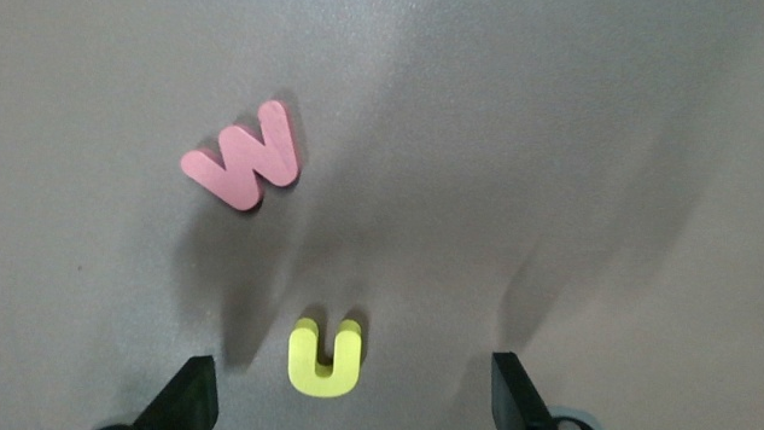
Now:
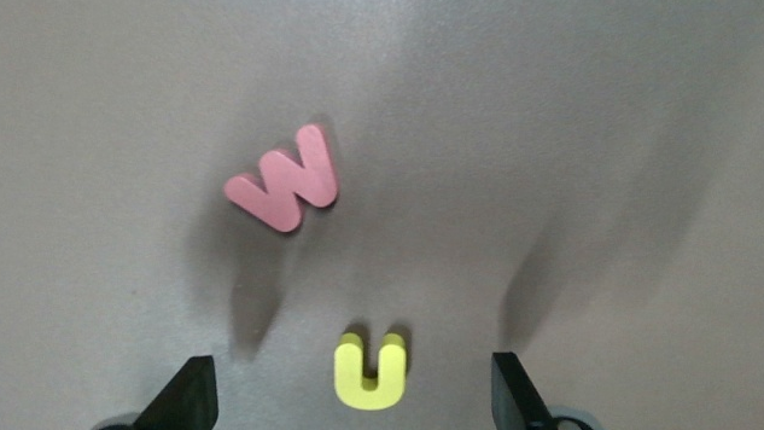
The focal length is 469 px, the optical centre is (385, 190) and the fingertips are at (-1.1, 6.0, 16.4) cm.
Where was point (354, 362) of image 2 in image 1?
[309, 348]
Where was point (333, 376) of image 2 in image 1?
[287, 361]
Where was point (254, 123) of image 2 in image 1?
[216, 98]
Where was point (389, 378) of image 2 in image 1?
[343, 365]
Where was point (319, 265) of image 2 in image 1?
[277, 246]
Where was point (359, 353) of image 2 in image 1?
[314, 339]
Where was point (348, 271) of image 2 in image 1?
[307, 254]
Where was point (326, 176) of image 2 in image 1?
[287, 155]
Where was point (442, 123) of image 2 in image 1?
[423, 114]
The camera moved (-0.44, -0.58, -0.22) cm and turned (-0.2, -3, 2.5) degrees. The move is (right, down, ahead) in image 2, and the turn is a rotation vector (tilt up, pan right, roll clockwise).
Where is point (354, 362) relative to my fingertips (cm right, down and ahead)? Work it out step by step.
Match in image 1: (309, 348)
Lens distortion: small, but the parallax is too slight for a reliable depth
Estimated depth ≈ 15.6 cm
Right of the camera = (x - centre x) × depth / focal length = (354 - 385) × 15.6 / 469 = -1.0 cm
Down from the camera = (y - centre y) × depth / focal length = (362 - 190) × 15.6 / 469 = 5.7 cm
Offset = (right, down, depth) - fingertips = (-1.0, 5.7, 15.6) - (-1.1, 6.0, 16.4) = (0.1, -0.3, -0.8) cm
Between the fingers? yes
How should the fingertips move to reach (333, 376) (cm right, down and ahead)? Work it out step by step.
Match in image 1: (287, 361)
Lens distortion: small
Without the rotation = (287, 361) rotated by (0.2, 3, -2.5) degrees = (320, 361)
Shift in y = 361 - 376 = -15 px
Pixels from centre = 361 - 190 = 171 px
Depth = (focal length × move down - pixels from centre × move ahead) / shift = (469 × (-0.58) - 171 × (-0.22)) / (-15) = (-272.02 - (-37.62)) / (-15) = -234.4 / (-15) = 15.6 cm
Right of the camera = (x - centre x) × depth / focal length = (333 - 385) × 15.6 / 469 = -1.7 cm
Down from the camera = (y - centre y) × depth / focal length = (376 - 190) × 15.6 / 469 = 6.2 cm
Offset = (right, down, depth) - fingertips = (-1.7, 6.2, 15.6) - (-1.1, 6.0, 16.4) = (-0.6, 0.2, -0.8) cm
Between the fingers? yes
